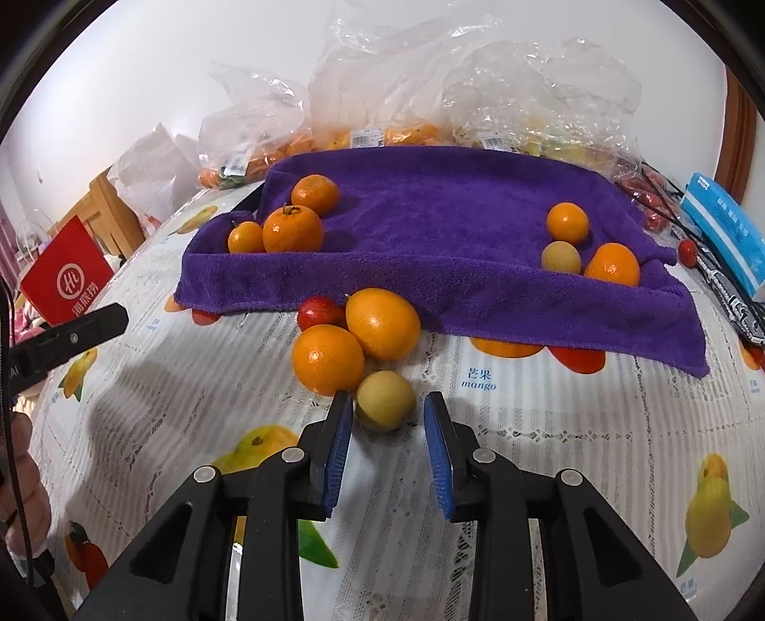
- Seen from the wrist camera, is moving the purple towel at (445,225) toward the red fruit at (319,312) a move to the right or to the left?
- Left.
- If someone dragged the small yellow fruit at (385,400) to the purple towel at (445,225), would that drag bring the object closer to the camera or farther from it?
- Farther.
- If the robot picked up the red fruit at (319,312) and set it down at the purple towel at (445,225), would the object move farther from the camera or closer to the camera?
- Farther.
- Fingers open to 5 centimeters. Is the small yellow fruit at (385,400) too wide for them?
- No.
